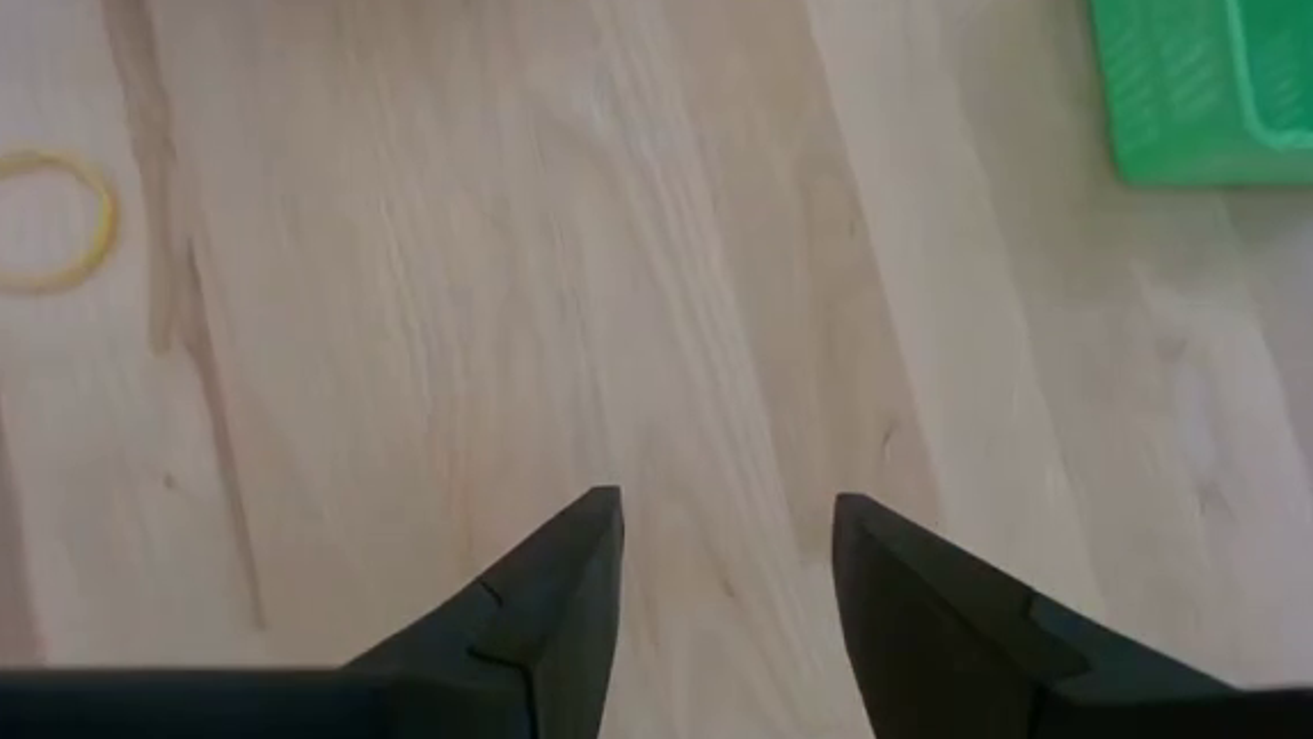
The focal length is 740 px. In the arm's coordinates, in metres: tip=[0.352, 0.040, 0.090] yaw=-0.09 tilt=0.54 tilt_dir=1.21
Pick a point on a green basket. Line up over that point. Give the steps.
Green basket: at (1213, 110)
Going straight down, the gripper lands at: (649, 513)
Offset right in the picture ≈ 0.155 m
Offset up in the picture ≈ 0.111 m
Picture right, in the arm's axes = (cos(yaw), sin(yaw)) = (cos(-0.09), sin(-0.09)) = (0.996, -0.090)
Picture up, in the arm's axes = (-sin(yaw), cos(yaw)) = (0.090, 0.996)
Move = offset right * picture right + offset up * picture up = 0.155 * (0.996, -0.090) + 0.111 * (0.090, 0.996) = (0.164, 0.097) m
Target = tip + move = (0.352, 0.040) + (0.164, 0.097) = (0.516, 0.137) m
Length of the move = sqrt(0.164^2 + 0.097^2) = 0.191 m
Already lined up (within 0.02 m)? 0.191 >= 0.02, so no
